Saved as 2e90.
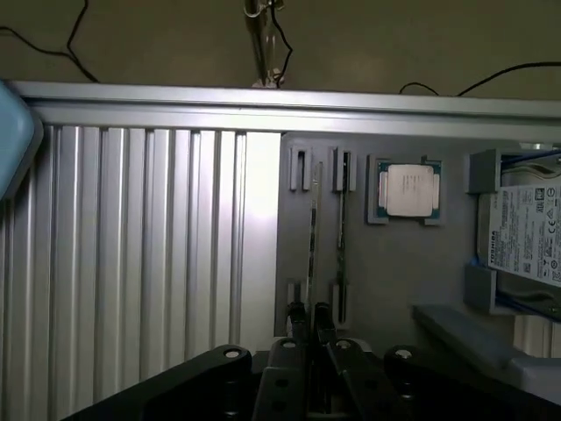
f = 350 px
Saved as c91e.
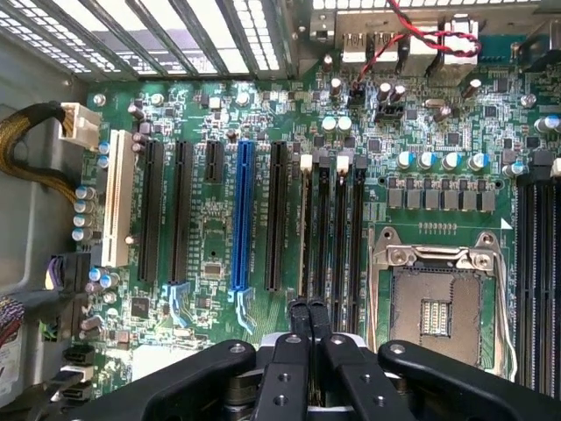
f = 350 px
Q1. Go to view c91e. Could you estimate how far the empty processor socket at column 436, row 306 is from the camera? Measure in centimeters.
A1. The depth at the empty processor socket at column 436, row 306 is 19.9 cm.

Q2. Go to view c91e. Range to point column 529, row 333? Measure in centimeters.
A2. The photo places point column 529, row 333 at a depth of 19.0 cm.

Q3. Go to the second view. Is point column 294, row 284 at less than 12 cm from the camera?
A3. nope

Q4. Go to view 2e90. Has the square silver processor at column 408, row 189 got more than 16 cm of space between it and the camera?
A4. yep

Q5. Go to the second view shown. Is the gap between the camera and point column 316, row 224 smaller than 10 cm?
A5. nope

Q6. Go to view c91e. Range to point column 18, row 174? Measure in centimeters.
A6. The camera's distance to point column 18, row 174 comes out to 18.6 cm.

